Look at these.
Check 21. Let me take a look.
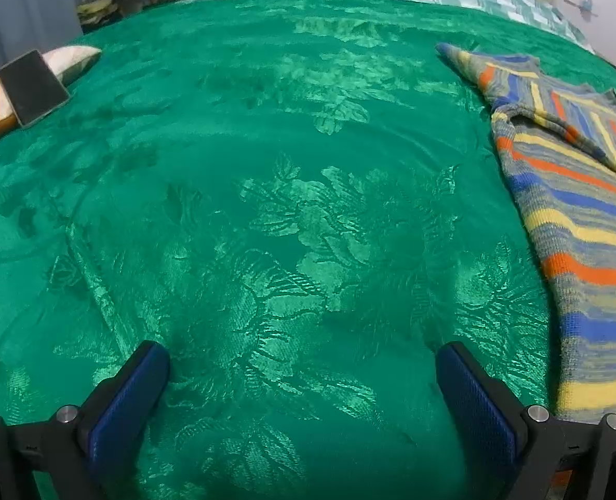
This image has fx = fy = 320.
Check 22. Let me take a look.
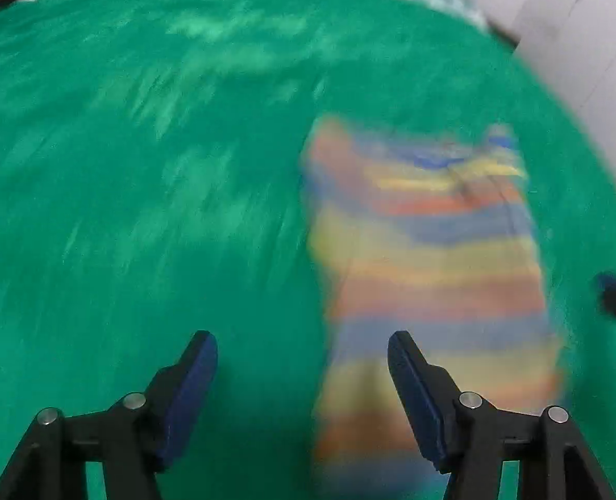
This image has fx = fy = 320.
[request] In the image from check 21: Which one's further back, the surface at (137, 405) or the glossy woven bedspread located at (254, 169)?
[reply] glossy woven bedspread located at (254, 169)
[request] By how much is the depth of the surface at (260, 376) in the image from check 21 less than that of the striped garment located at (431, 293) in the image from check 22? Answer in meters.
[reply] 0.095
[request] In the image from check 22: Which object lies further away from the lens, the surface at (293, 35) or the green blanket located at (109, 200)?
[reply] surface at (293, 35)
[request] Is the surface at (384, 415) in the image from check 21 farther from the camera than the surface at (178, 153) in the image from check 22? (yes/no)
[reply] No
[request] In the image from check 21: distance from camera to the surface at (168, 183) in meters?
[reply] 0.143
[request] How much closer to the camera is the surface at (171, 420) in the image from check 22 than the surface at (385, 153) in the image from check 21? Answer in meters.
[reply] 0.083
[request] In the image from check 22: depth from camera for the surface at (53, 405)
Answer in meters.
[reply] 0.109
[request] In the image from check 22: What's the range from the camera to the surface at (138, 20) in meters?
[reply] 0.325
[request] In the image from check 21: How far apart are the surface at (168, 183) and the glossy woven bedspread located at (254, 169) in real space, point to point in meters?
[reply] 0.043
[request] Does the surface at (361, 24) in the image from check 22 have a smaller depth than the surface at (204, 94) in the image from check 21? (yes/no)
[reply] No
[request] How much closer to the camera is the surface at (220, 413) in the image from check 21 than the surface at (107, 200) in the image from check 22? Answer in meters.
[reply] 0.094
